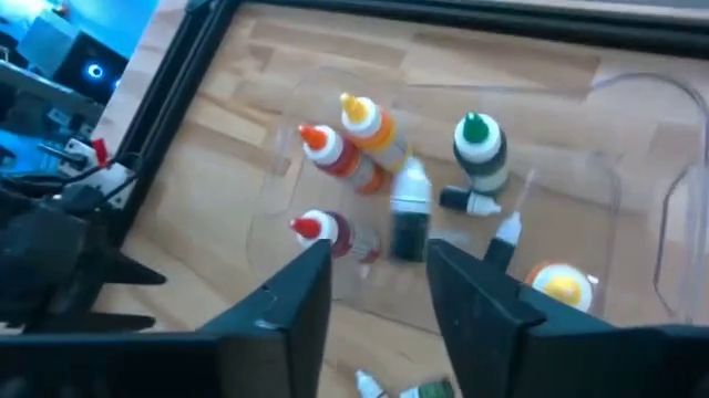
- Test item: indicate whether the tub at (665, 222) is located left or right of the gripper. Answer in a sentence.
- To reach the tub at (665, 222), the hand has to go right.
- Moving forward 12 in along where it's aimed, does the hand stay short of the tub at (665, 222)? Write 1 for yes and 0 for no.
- 0
